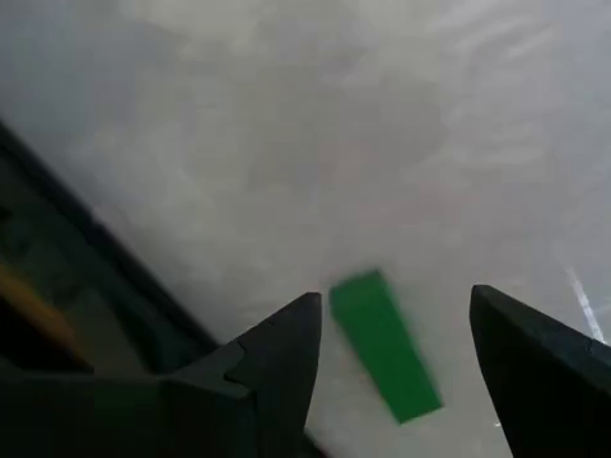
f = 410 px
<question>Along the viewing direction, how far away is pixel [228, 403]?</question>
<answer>The camera is 4.7 centimetres from pixel [228, 403].</answer>
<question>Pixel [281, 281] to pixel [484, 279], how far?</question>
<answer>I'd say 8.6 centimetres.</answer>
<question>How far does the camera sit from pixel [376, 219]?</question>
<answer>15.8 centimetres, roughly.</answer>
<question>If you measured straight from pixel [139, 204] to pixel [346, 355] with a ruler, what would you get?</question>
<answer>I get 10.9 centimetres.</answer>
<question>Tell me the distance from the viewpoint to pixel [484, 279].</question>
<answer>Maybe 17.0 centimetres.</answer>
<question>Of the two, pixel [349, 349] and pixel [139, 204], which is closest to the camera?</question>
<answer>Pixel [139, 204] is nearer the lens.</answer>
